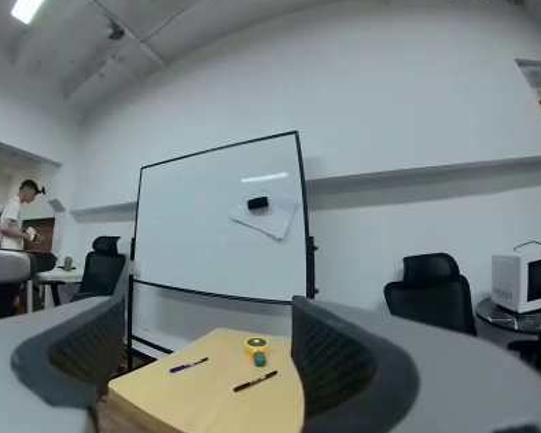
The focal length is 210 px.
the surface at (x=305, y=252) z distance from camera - 1.024 meters
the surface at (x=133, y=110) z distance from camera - 1.720 meters
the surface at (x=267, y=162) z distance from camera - 1.122 meters
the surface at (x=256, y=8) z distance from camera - 1.355 meters
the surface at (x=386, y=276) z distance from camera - 1.189 meters
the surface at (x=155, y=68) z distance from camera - 1.715 meters
